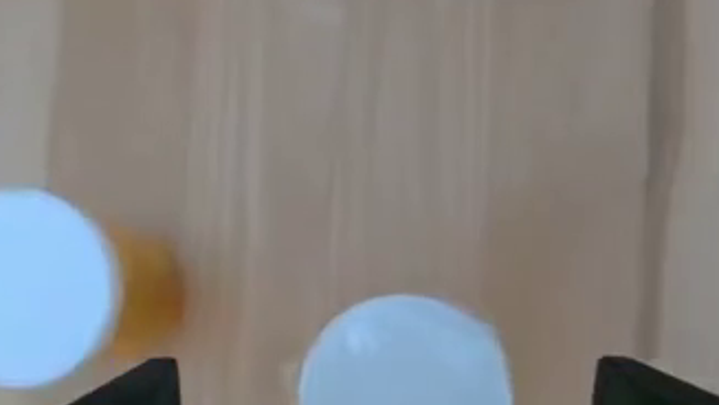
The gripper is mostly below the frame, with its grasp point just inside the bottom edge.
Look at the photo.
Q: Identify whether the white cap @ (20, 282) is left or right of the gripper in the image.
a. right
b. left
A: b. left
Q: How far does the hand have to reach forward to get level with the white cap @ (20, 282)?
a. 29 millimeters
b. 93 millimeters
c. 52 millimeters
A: c. 52 millimeters
